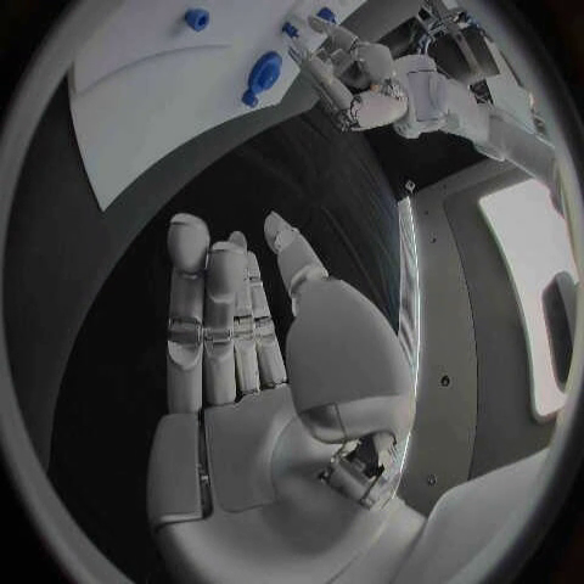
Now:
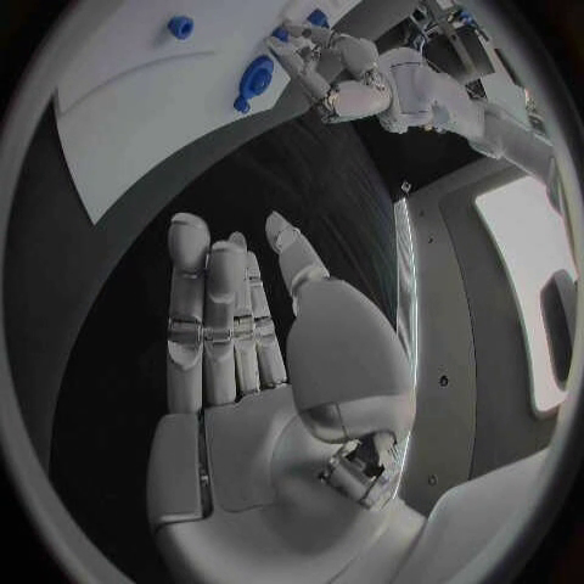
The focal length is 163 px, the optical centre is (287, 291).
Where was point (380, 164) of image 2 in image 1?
[384, 162]
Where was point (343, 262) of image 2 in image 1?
[346, 258]
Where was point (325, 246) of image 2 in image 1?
[328, 242]
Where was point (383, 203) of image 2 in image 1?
[387, 201]
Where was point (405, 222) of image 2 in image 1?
[409, 220]
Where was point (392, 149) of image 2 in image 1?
[396, 147]
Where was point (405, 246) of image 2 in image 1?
[408, 244]
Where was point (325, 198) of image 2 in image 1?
[329, 195]
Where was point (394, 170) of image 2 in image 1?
[399, 169]
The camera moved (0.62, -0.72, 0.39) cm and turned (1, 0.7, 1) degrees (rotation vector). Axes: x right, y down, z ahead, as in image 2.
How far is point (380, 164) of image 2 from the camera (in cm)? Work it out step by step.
Same point in image 1: (384, 162)
Lens distortion: too large to triangulate
Estimated depth ≈ 195.5 cm
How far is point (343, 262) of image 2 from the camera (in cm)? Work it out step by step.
Same point in image 1: (346, 258)
Lens distortion: small
With the camera's turn undone = (346, 258) rotated by (-1, -0.7, -1) degrees = (343, 260)
Parallax in y = 260 - 262 = -2 px, too small to triangulate
Estimated depth ≈ 104.5 cm
